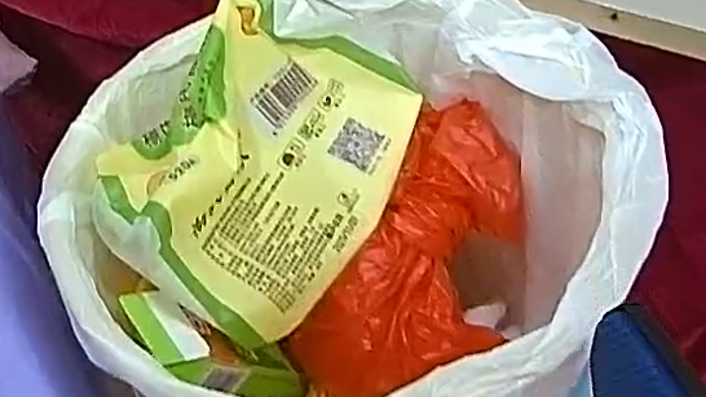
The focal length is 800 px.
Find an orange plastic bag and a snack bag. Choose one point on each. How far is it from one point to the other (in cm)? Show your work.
Orange plastic bag: at (384, 322), depth ~ 34.6 cm
Snack bag: at (248, 199), depth ~ 33.8 cm
Difference across the image ~ 8.3 cm
Depth difference = 34.6 - 33.8 = 0.8 cm
Total distance = sqrt(difference across the image**2 + depth difference**2) = sqrt(8.3**2 + 0.8**2) = 8.3 cm
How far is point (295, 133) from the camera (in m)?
0.362
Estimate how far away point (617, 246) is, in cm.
26.4
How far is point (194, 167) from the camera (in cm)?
30.9
